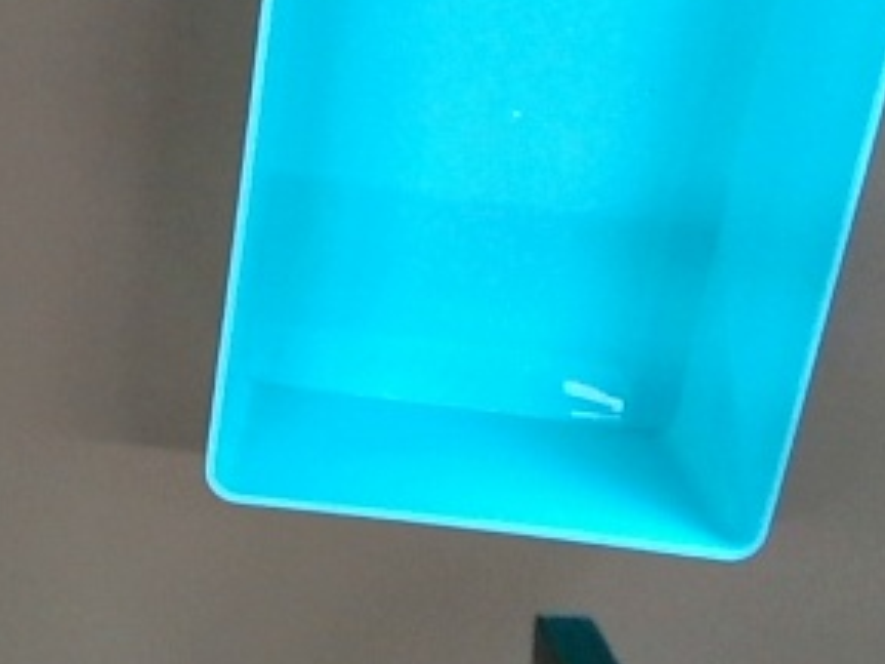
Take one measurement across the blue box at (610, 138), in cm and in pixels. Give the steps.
True span ≈ 26.2 cm
Edges: (253, 94), (866, 171)
Span in the image = √((866 - 253)² + (171 - 94)²) = 618 px
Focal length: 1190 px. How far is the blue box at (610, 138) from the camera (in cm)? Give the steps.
Distance = focal length · true span / span in the image = 1190 · 26.2 / 618 = 50.4 cm
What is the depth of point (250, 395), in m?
0.58
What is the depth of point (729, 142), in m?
0.56
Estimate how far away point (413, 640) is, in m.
0.64
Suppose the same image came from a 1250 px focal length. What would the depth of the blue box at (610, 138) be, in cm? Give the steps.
Distance = focal length · true span / span in the image = 1250 · 26.2 / 618 = 53.0 cm
